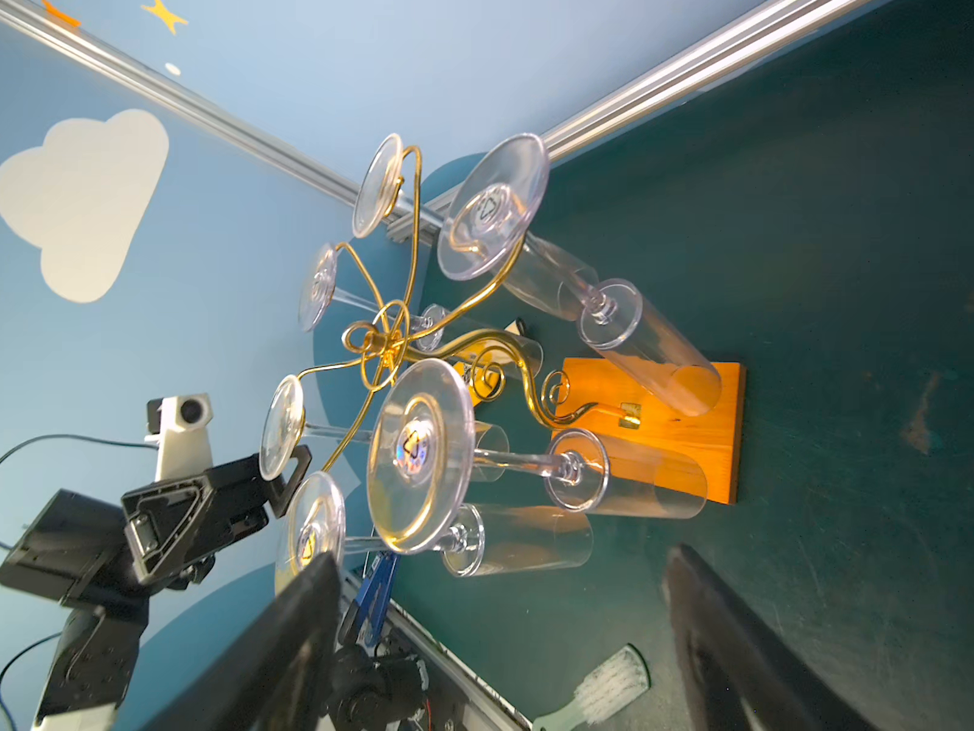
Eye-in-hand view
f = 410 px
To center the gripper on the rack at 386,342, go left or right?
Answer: left
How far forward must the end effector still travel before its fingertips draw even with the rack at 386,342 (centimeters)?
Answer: 17.0
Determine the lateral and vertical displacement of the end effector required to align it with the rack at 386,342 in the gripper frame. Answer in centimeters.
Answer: 6.9 to the left and 2.9 down
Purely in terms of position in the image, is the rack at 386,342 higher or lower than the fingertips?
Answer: higher
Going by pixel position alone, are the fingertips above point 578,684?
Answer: yes
